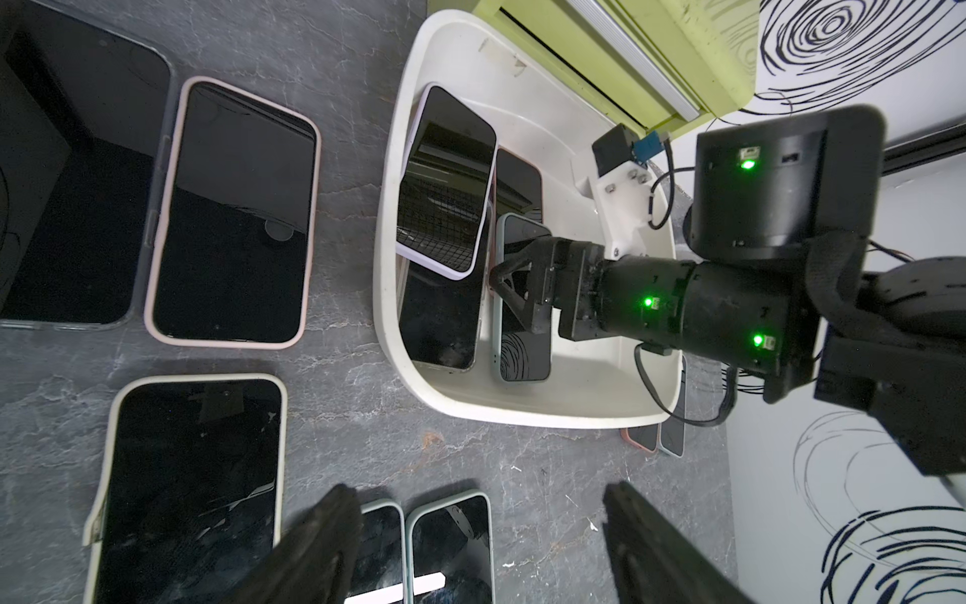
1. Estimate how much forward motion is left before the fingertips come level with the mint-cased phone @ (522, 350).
That'd be 0.199 metres.
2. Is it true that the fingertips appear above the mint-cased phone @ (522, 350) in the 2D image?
No.
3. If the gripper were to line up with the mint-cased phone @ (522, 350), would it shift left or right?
Looks like right.
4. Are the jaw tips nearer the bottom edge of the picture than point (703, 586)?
No.
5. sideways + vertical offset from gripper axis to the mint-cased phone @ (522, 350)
It's 0.040 metres right and 0.088 metres down.
